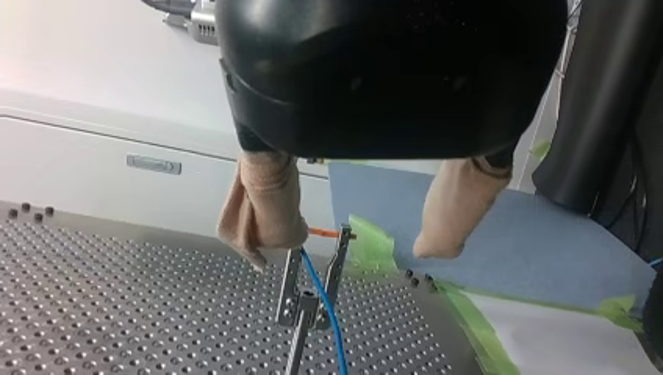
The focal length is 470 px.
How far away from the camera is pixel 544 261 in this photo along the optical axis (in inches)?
34.74

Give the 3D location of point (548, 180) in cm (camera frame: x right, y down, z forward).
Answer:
(55.3, -5.7, 125.0)

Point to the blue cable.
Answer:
[332, 313]

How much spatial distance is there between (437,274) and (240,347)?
41.1cm

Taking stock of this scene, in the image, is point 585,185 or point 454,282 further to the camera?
point 585,185

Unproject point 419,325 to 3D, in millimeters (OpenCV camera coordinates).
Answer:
(96, 143, 551)

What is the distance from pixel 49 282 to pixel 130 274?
0.250 ft

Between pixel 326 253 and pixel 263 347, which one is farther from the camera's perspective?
pixel 326 253

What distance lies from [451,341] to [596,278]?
0.473 m

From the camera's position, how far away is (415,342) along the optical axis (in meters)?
0.510

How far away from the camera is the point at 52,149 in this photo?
1.013 metres

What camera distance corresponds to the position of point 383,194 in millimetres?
1061

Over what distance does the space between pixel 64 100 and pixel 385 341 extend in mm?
1058

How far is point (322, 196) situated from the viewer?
3.448ft

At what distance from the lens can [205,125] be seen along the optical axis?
1.210 metres

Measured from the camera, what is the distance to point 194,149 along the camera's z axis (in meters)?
1.062

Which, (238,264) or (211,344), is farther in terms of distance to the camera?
(238,264)

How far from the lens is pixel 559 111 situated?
1.317 meters
